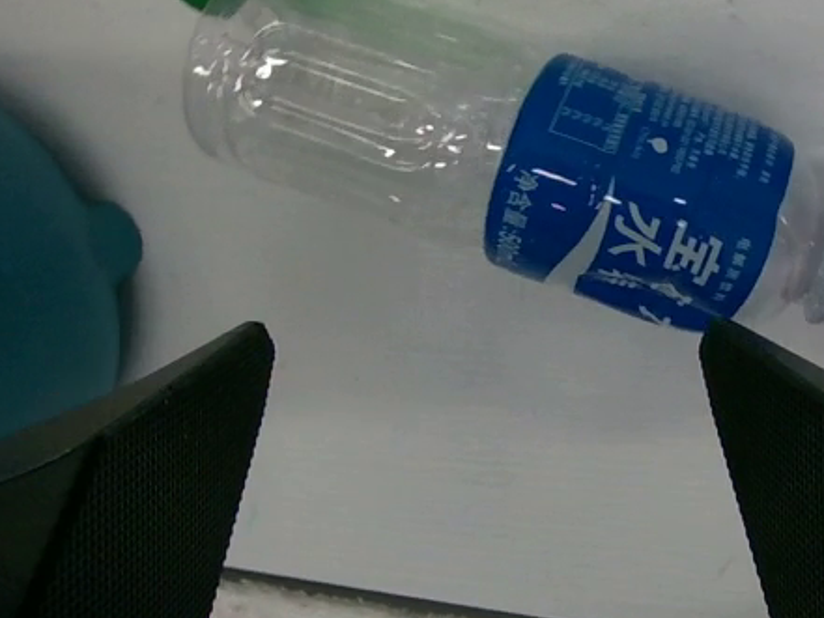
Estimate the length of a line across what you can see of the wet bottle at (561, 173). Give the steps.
Physical size ≈ 6.1 cm
Endpoints: (525, 277), (601, 64)
Size in pixels = √((601 - 525)² + (277 - 64)²) = 226 px
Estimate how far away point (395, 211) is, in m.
0.265
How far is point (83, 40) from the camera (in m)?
0.282
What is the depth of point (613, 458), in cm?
27.2
